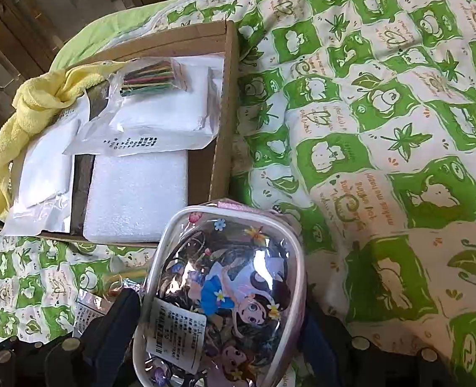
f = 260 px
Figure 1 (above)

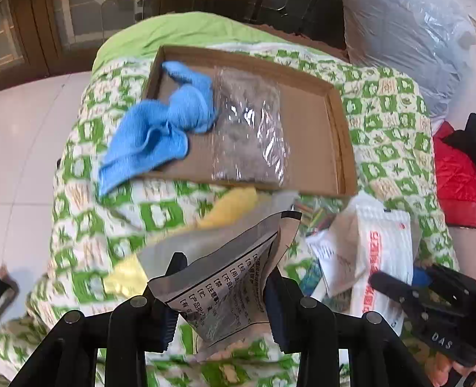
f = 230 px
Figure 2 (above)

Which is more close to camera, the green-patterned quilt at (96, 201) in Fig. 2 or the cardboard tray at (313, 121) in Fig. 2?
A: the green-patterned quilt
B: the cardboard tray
A
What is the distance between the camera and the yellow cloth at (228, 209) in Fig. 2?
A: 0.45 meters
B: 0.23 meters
B
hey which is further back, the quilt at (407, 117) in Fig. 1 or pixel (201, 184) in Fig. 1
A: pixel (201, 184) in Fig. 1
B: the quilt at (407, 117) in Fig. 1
A
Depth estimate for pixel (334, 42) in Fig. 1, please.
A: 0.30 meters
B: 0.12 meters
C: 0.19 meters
C
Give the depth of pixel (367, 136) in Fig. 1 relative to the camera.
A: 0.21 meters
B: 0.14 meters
B
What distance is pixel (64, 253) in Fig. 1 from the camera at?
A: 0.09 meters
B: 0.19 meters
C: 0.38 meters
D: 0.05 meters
B
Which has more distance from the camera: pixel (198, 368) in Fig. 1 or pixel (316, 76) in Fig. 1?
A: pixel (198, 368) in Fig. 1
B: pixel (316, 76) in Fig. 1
B
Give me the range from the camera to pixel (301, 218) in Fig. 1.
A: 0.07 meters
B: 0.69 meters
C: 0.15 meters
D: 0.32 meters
C
